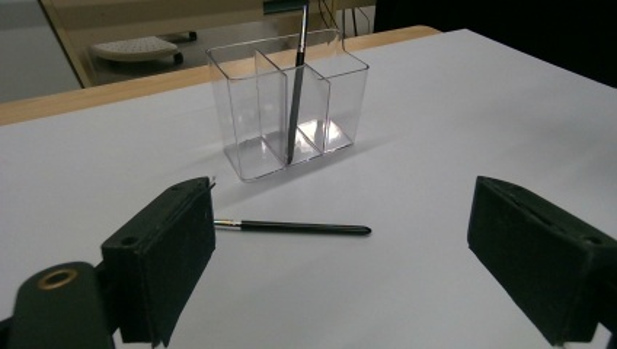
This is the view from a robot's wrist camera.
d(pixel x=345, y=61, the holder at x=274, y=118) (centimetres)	9.8
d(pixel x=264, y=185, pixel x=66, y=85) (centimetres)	131.3
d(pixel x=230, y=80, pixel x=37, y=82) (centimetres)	133.3
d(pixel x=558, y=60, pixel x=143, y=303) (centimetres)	133.1
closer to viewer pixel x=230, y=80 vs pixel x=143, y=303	pixel x=143, y=303
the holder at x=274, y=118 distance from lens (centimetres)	25.5
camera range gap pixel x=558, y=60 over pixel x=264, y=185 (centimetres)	73.1
